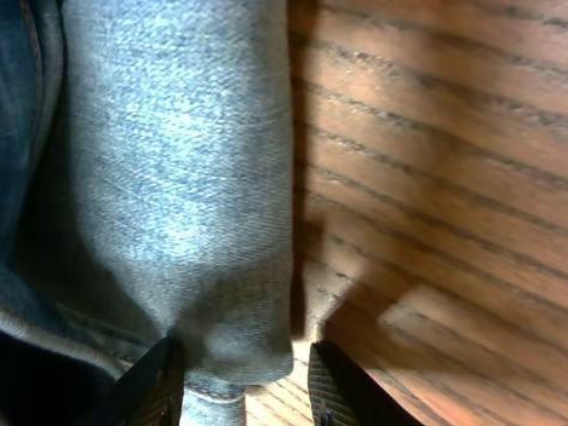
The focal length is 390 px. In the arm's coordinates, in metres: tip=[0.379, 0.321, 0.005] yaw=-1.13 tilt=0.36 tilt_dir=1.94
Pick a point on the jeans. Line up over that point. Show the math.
Jeans: pixel (76, 121)
Spot straight below the gripper: (244, 358)
Offset right in the picture: about -0.041 m
Offset up in the picture: about 0.055 m
Picture right, in the arm's axes = (cos(yaw), sin(yaw)) = (cos(-1.13), sin(-1.13)) = (0.427, -0.904)
Picture up, in the arm's axes = (-sin(yaw), cos(yaw)) = (0.904, 0.427)
Move = offset right * picture right + offset up * picture up = -0.041 * (0.427, -0.904) + 0.055 * (0.904, 0.427) = (0.032, 0.061) m
New position = tip + move = (0.379, 0.321) + (0.032, 0.061) = (0.411, 0.382) m
Length of the move = sqrt(0.032^2 + 0.061^2) = 0.069 m
Lined up before moving (within 0.02 m)? 0.069 >= 0.02, so no
